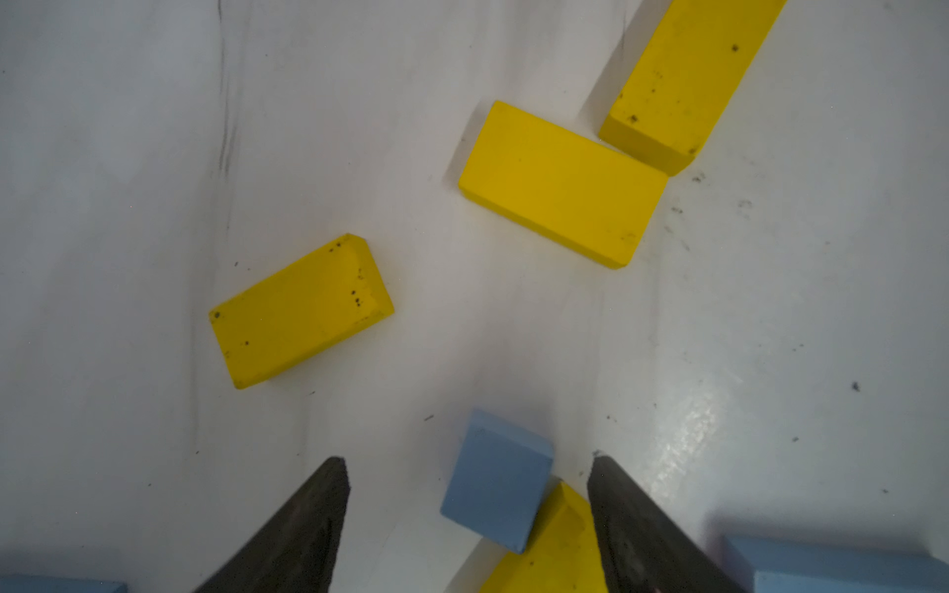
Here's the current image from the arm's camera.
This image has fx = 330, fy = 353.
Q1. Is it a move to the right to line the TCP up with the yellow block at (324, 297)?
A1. No.

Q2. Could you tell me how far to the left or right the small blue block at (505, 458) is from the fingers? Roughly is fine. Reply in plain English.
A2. The arm's lateral step to align the jaws with the small blue block at (505, 458) is 1 cm to the right.

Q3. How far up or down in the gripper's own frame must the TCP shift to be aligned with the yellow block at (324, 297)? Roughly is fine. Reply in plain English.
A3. The TCP, moving up or down in the gripper's frame to center on the yellow block at (324, 297), needs to go 3 cm up.

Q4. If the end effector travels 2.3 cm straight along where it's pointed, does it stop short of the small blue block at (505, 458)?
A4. No.

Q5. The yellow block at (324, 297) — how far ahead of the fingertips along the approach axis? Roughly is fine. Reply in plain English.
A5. Projected onto the approach axis, the distance from the fingertips to the yellow block at (324, 297) comes to 4 cm.

